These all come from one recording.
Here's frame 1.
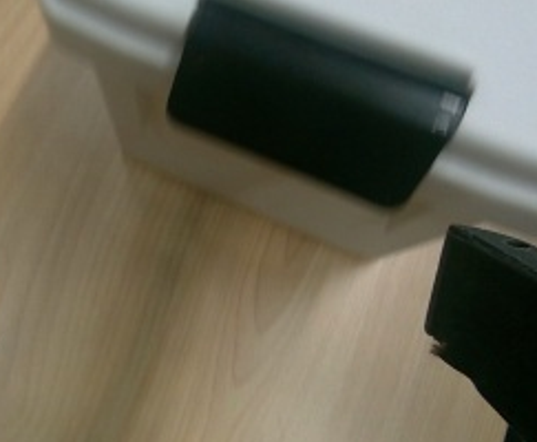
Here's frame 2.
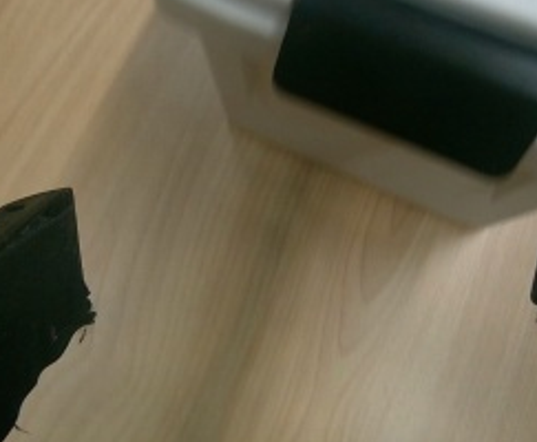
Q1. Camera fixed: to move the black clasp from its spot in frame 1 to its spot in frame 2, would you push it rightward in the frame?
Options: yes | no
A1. yes

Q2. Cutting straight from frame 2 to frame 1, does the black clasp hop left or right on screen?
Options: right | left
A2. left

